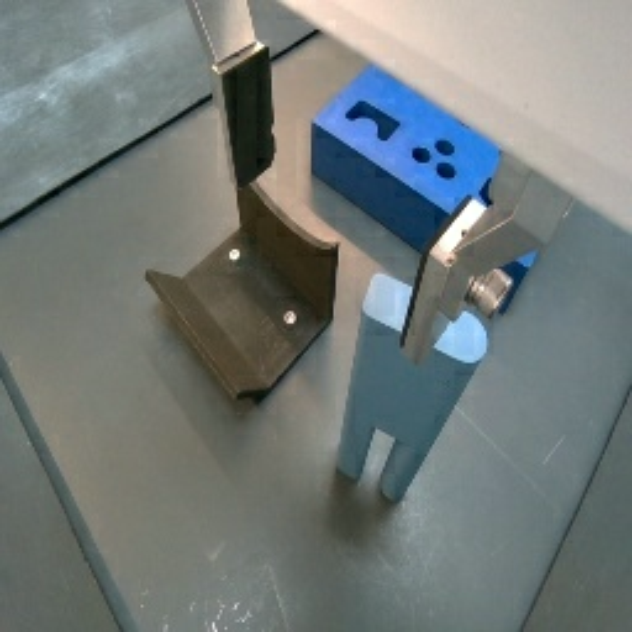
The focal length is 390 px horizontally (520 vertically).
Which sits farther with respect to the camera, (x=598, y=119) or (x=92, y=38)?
(x=92, y=38)

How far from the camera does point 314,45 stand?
1.806ft

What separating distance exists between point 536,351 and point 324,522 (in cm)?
21.6

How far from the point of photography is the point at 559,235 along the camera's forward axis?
0.396 m

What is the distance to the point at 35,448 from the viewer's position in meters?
0.291

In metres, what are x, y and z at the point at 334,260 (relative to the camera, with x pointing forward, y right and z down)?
(0.294, 0.020, -0.032)

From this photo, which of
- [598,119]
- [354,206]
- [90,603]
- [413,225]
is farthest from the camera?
[354,206]

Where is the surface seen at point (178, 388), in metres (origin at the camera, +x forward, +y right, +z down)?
(0.314, -0.106, 0.045)

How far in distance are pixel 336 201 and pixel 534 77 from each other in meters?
0.354

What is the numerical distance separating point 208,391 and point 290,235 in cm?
11.7

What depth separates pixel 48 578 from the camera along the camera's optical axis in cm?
22.9

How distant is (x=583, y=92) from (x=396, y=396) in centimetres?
14.3

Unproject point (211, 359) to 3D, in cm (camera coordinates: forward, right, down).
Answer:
(28.5, -7.2, 2.4)

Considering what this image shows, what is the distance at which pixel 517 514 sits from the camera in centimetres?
27.5

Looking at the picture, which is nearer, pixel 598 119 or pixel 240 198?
pixel 598 119

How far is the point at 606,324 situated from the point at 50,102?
57.6 centimetres

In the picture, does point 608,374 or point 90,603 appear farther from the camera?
point 608,374

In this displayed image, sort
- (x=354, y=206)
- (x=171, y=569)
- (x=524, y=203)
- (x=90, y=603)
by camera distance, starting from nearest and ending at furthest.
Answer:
(x=524, y=203)
(x=90, y=603)
(x=171, y=569)
(x=354, y=206)

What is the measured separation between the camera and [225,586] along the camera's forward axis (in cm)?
25.2

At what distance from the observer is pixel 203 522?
270 millimetres

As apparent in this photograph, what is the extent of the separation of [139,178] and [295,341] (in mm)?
240

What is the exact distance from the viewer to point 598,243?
392mm

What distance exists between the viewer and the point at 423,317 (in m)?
0.124
